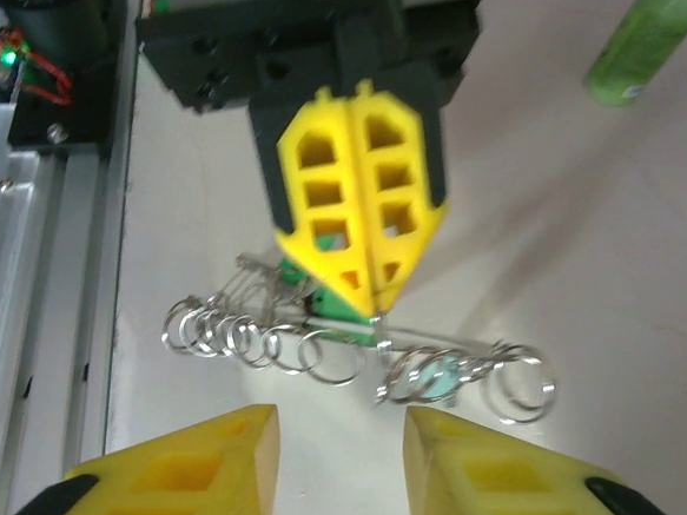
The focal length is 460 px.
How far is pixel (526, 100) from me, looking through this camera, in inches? 16.4in.
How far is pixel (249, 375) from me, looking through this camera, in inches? 10.5in.
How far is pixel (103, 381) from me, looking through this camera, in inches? 10.1in.
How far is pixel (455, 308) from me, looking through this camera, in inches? 11.9in.
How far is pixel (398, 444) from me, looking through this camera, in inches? 10.1in.
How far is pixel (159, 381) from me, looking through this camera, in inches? 10.2in.
